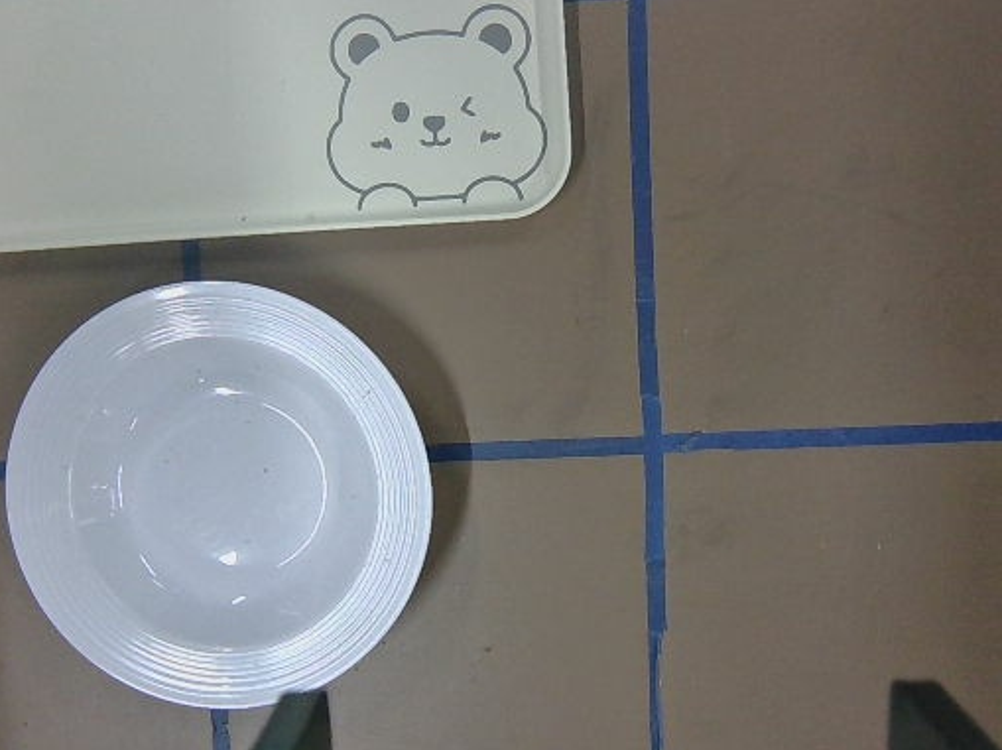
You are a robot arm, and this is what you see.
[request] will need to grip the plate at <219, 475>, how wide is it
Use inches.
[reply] 8.8
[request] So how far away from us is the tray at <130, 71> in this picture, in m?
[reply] 0.491
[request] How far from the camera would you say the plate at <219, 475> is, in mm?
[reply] 501
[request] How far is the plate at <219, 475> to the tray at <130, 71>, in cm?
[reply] 22.2
